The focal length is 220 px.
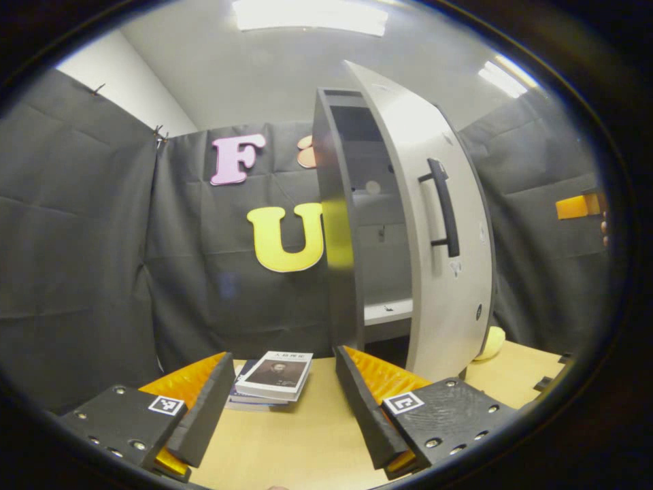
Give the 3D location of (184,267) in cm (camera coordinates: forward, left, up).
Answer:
(82.7, 63.7, -12.0)

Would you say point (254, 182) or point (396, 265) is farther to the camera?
point (254, 182)

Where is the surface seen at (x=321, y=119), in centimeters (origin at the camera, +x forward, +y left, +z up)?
(51.7, -0.5, 39.8)

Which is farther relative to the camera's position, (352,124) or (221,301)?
(221,301)

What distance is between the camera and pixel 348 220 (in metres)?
0.426

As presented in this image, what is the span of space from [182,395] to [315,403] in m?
0.629

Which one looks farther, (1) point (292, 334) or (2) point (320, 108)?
(1) point (292, 334)

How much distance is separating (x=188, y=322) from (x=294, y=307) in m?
0.514

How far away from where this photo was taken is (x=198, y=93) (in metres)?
1.562

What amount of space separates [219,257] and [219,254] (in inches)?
0.70

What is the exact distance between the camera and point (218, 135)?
101.4 centimetres

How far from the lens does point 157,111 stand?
1183 millimetres

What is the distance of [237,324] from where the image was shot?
2.817 feet

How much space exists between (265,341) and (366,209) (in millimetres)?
773

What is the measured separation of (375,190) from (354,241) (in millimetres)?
453

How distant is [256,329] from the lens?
0.873 m

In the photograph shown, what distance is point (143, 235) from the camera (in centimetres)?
76.5

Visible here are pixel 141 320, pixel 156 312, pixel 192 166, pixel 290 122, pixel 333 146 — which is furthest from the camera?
pixel 290 122

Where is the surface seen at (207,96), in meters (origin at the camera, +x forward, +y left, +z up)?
(1.660, 1.248, 2.001)

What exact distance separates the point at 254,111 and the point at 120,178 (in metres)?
2.186

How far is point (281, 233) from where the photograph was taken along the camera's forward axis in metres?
0.952

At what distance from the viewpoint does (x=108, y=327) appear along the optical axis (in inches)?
16.89

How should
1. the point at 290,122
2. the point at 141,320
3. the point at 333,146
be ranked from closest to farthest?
the point at 333,146 → the point at 141,320 → the point at 290,122
